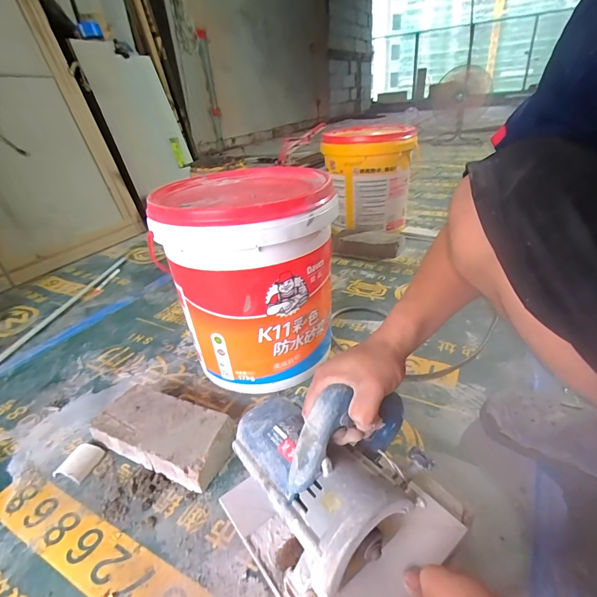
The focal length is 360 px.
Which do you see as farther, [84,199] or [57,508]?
[84,199]

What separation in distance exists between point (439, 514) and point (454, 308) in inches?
8.99

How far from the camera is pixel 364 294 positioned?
3.145 ft

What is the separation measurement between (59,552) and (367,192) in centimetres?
114.2

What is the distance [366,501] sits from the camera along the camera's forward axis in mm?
328

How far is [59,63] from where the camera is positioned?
113.9cm

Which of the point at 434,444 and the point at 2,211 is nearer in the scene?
the point at 434,444

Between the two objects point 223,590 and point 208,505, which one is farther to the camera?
point 208,505

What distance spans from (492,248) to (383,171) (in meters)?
0.960

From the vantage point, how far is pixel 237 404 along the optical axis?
646mm

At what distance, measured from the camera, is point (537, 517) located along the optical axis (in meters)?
0.437

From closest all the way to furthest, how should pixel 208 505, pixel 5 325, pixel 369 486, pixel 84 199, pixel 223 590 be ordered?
1. pixel 369 486
2. pixel 223 590
3. pixel 208 505
4. pixel 5 325
5. pixel 84 199

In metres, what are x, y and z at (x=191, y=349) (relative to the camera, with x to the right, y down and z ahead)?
(-0.235, 0.113, 0.803)

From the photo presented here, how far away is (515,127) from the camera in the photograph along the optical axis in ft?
1.076

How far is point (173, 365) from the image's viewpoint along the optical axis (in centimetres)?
74.9

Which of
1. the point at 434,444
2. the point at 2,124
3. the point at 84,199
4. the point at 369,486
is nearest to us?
the point at 369,486

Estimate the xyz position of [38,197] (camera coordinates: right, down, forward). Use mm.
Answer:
(-849, -330, 1187)

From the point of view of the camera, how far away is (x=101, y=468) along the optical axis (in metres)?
0.547

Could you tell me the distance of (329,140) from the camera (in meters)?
1.190

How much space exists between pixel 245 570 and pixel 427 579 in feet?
0.714

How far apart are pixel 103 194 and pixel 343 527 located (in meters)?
1.414

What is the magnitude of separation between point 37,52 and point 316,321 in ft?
3.872

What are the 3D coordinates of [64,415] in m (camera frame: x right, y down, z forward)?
(-0.417, 0.209, 0.649)
